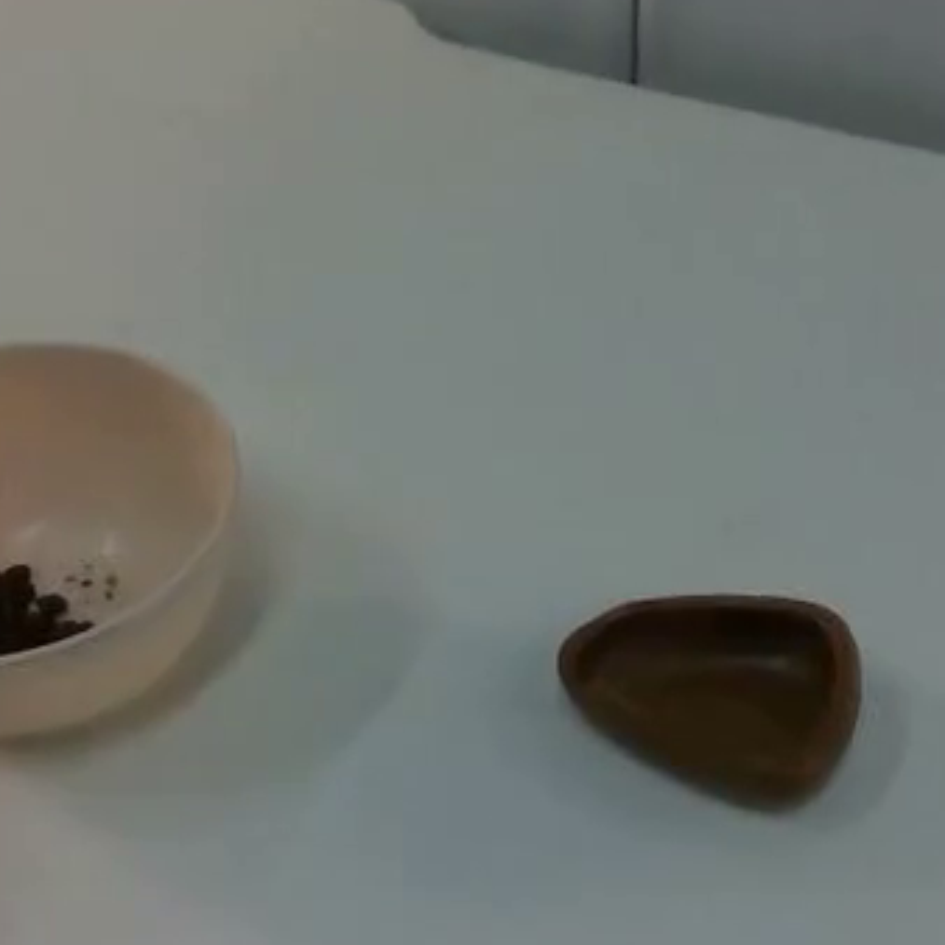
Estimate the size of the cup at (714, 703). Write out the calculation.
True size ≈ 8.8 cm
Edge pixels: (571, 703), (859, 703)
Size in the image = 859 - 571 = 288 px
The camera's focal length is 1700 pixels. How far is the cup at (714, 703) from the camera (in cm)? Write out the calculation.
Depth = focal length × true size / size in the image = 1700 × 8.8 / 288 = 51.9 cm
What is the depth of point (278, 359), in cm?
67.5
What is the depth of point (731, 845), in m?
0.51
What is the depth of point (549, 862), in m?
0.51
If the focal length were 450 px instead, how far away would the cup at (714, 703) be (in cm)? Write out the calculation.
Depth = focal length × true size / size in the image = 450 × 8.8 / 288 = 13.8 cm
